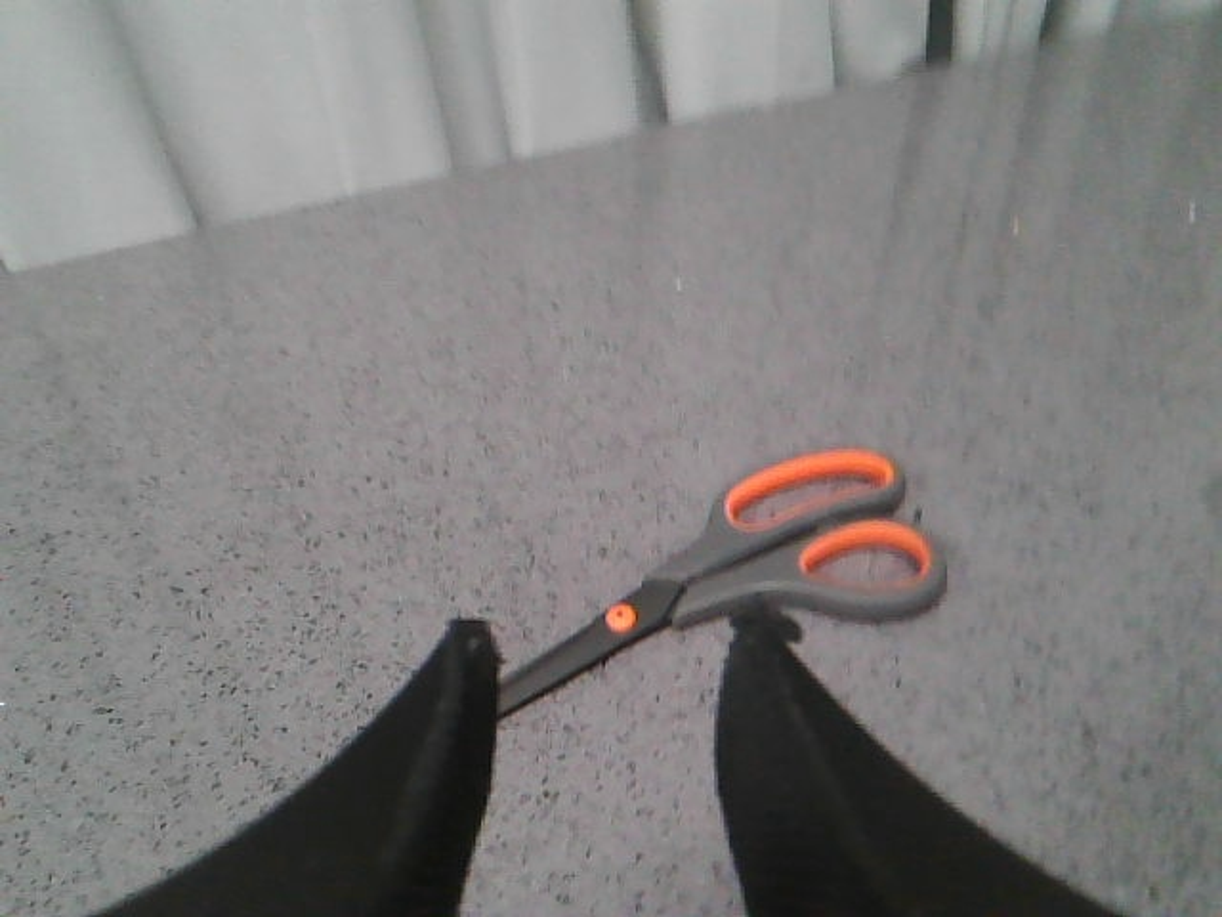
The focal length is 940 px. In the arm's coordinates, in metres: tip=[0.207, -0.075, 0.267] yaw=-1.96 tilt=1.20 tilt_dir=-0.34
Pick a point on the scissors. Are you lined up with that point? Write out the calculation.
Scissors: pixel (764, 566)
Spot straight below the gripper: below the image
Gap right in the image ~ 0.040 m
Gap up in the image ~ 0.144 m
Image right, in the arm's axes = (cos(yaw), sin(yaw)) = (cos(-1.96), sin(-1.96)) = (-0.379, -0.925)
Image up, in the arm's axes = (-sin(yaw), cos(yaw)) = (0.925, -0.379)
Move = gap right * image right + gap up * image up = 0.040 * (-0.379, -0.925) + 0.144 * (0.925, -0.379) = (0.118, -0.092) m
New position = tip + move = (0.207, -0.075) + (0.118, -0.092) = (0.325, -0.167) m
Length of the move = sqrt(0.118**2 + (-0.092)**2) = 0.150 m
Lined up (within 0.02 m)? 0.150 >= 0.02, so no
